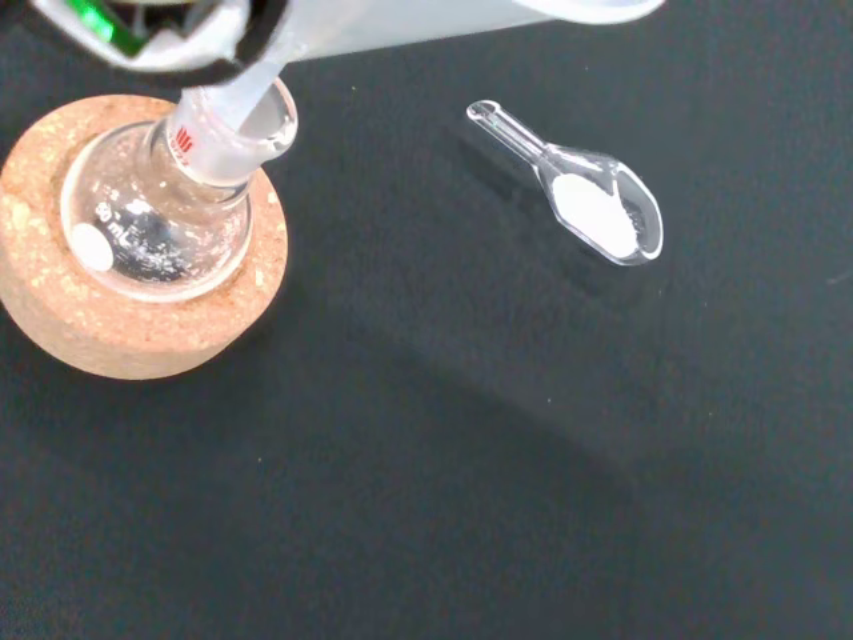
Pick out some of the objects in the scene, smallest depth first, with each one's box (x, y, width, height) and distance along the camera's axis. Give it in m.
1. cork ring stand: [0, 95, 288, 285], 0.209 m
2. glass round-bottom flask: [60, 81, 237, 222], 0.210 m
3. glass weighing funnel: [468, 100, 196, 165], 0.361 m
4. white powder: [553, 175, 85, 84], 0.362 m

